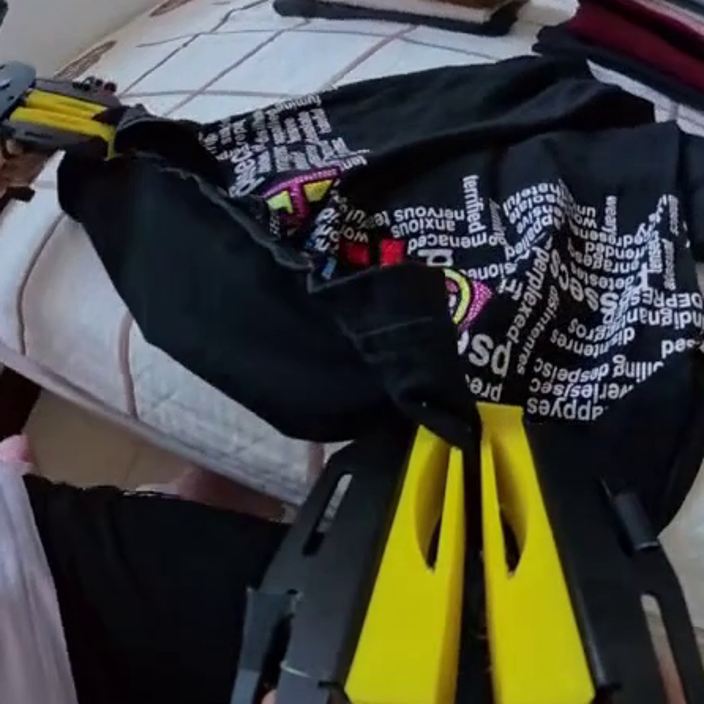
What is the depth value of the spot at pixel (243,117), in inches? The camera is 16.0 in from the spot at pixel (243,117).
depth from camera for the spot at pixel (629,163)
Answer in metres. 0.291 m, roughly.
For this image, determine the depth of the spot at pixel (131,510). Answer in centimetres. It's about 28.7 cm away.
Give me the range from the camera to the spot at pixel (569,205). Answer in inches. Approximately 10.6 in.
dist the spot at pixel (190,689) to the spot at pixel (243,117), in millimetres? approx 453 mm
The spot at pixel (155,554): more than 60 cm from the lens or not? no
